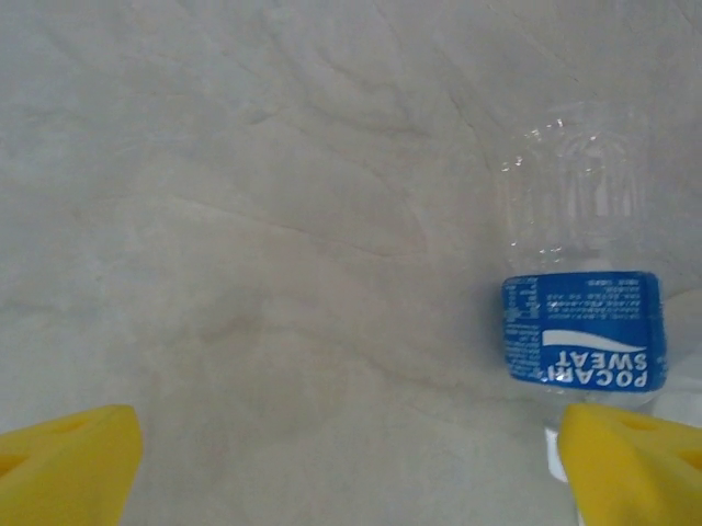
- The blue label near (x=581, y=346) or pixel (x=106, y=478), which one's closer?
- pixel (x=106, y=478)
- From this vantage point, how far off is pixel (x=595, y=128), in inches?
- 9.8 in
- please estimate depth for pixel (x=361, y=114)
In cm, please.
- 21.2 cm
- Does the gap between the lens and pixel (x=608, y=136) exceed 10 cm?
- yep
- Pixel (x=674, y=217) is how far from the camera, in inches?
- 10.1 in
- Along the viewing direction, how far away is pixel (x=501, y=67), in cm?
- 23.7 cm
